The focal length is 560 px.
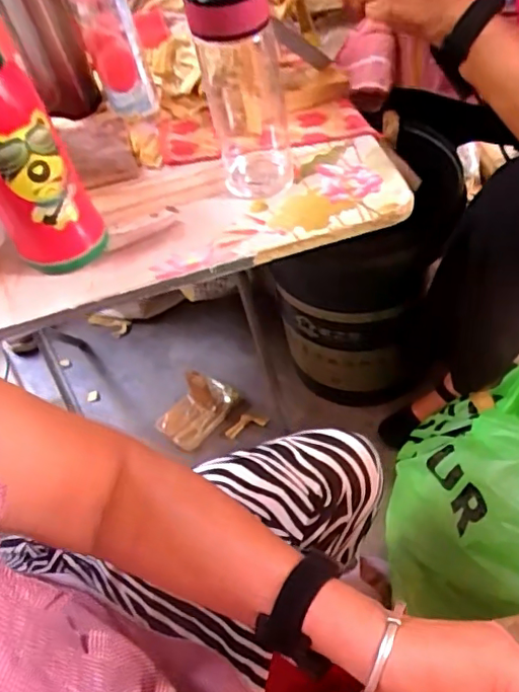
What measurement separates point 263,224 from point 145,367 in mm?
662

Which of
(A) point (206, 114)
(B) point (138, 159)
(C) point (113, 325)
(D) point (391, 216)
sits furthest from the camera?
(C) point (113, 325)

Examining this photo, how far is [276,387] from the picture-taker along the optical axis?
1.162 metres

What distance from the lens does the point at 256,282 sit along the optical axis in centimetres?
104.2

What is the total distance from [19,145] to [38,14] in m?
0.321

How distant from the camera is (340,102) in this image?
755mm

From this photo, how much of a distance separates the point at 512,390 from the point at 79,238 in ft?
1.843

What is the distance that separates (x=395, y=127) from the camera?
37.55 inches

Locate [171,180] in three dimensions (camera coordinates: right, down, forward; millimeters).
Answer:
(-90, -174, 707)

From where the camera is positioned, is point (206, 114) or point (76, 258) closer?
point (76, 258)

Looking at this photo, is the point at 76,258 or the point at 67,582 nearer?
the point at 67,582

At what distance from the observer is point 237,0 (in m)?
0.549

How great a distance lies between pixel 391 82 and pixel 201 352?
60.2cm

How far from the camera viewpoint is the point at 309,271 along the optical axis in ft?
3.287

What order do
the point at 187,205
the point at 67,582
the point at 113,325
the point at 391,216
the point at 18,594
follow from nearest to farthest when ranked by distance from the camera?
the point at 18,594 < the point at 67,582 < the point at 391,216 < the point at 187,205 < the point at 113,325

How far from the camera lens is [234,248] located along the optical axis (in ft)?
1.910

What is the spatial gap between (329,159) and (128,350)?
2.257ft

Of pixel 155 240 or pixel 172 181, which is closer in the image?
pixel 155 240

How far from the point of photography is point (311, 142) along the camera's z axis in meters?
0.707

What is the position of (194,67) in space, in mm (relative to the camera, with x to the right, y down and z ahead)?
(-74, -347, 851)

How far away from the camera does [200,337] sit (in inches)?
49.96

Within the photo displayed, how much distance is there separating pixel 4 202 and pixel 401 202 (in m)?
0.368

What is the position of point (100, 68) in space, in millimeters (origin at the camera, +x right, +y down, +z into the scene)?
(-179, -317, 800)
